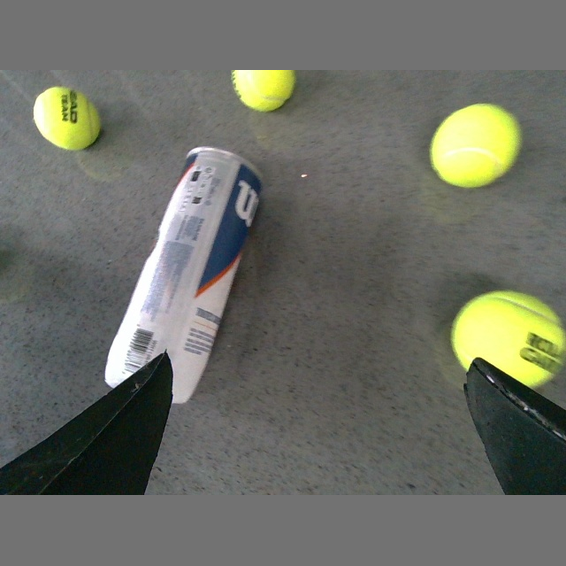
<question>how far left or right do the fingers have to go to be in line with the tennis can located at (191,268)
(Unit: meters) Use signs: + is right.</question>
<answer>-0.081</answer>
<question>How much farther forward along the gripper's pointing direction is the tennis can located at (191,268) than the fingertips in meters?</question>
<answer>0.172</answer>
